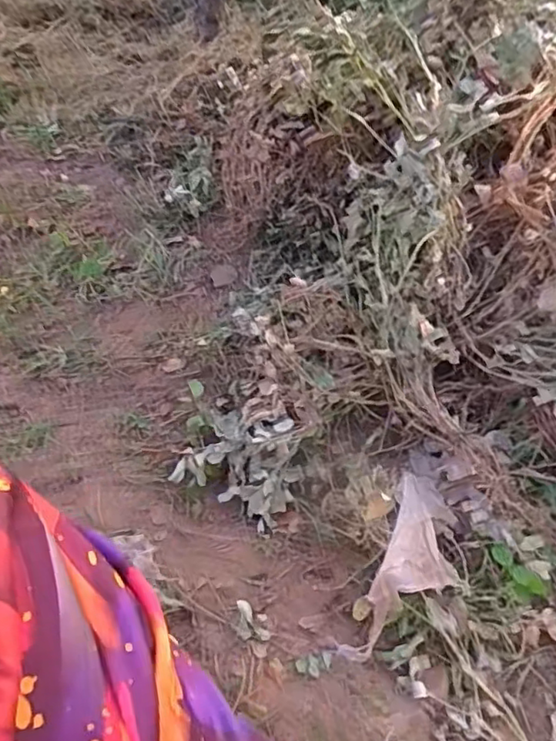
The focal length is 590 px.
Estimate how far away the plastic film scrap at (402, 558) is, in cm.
74.7
